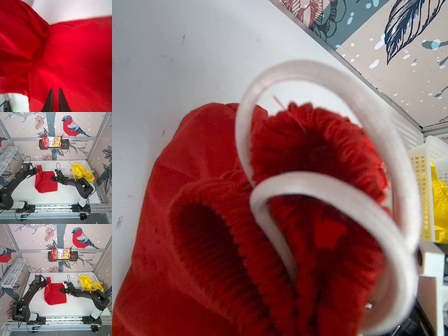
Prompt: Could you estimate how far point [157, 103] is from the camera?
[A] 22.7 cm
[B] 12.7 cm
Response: A

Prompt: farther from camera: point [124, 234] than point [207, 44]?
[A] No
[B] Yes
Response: A

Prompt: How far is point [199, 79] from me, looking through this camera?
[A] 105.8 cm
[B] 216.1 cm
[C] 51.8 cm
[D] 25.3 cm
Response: D

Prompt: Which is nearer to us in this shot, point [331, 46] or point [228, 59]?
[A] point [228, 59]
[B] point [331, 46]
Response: A

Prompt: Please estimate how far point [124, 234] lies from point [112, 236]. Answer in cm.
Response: 0.9 cm

